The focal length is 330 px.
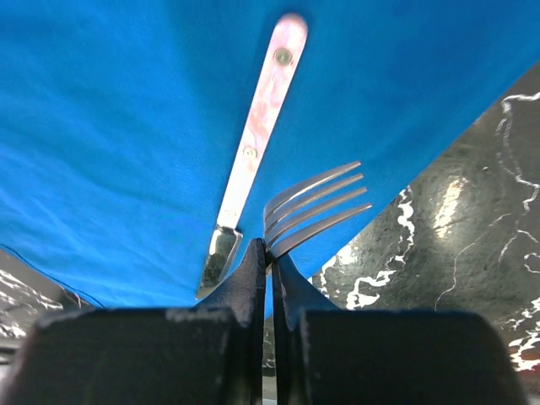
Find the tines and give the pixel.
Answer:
(316, 207)

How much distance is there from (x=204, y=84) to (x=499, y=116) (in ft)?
0.383

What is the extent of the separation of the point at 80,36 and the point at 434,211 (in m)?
0.177

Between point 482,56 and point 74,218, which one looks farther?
point 74,218

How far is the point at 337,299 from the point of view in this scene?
0.270 feet

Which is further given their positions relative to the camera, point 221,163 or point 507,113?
point 221,163

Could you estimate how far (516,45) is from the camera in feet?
0.338

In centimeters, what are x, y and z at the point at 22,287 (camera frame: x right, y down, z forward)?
(-25.4, 8.2, 33.1)

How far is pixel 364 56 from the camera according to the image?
0.114 metres

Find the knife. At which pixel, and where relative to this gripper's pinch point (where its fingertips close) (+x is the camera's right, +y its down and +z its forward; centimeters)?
(253, 152), offset (-0.7, -4.4, 0.0)

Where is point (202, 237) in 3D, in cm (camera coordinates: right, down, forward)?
(-4.6, 2.0, 21.4)

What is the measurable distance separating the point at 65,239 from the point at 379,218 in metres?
0.219

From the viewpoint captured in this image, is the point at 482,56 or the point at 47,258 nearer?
the point at 482,56

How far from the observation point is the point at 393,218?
18.0 centimetres

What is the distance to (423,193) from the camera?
0.536 ft

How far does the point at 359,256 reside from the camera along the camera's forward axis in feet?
0.688

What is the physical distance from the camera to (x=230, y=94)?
13.4cm

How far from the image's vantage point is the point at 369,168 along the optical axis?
0.490ft

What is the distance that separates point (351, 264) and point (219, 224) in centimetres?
9.1
